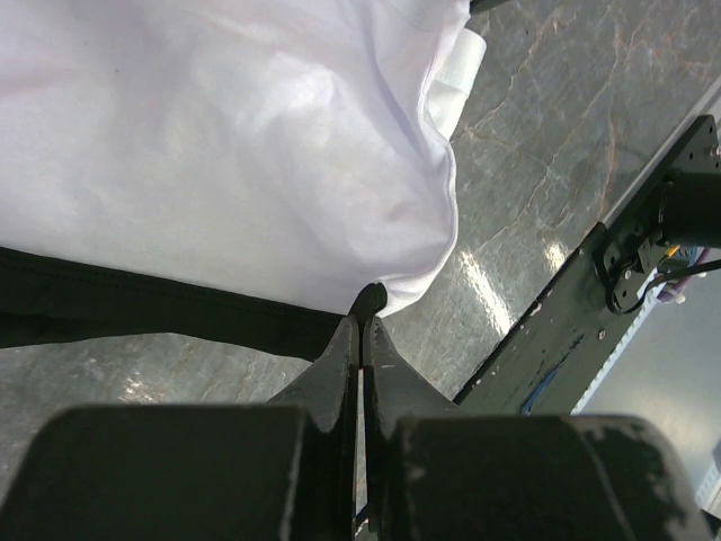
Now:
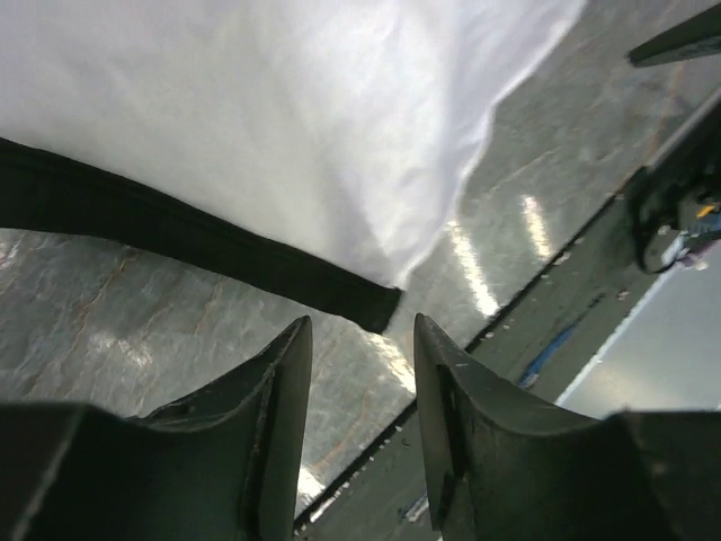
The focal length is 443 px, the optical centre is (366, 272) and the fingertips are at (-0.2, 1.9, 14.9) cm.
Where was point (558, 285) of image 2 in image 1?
[536, 333]
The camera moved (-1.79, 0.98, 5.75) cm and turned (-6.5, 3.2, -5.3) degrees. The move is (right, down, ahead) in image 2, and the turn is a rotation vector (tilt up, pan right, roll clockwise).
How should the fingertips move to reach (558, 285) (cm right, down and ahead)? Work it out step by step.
In image 1: (536, 333)
Lens distortion: small
Corrected for the turn = (536, 333) rotated by (6.5, -3.2, 5.3) degrees = (503, 296)
Disparity in x = 503 - 558 = -55 px
Pixels from centre = 503 - 366 = 137 px
Depth = (focal length · move right - pixels from centre · move ahead) / disparity = (443 · (-1.79) - 137 · 5.75) / (-55) = (-792.97 - 787.75) / (-55) = -1580.72 / (-55) = 28.7 cm
Right of the camera = (x - centre x) · depth / focal length = (558 - 366) · 28.7 / 443 = 12.4 cm
Down from the camera = (y - centre y) · depth / focal length = (285 - 272) · 28.7 / 443 = 0.8 cm
From the fingertips = (right, down, depth) - fingertips = (12.4, 0.8, 28.7) - (-0.2, 1.9, 14.9) = (12.6, -1.1, 13.8) cm
Is that point where the fingertips would close? no
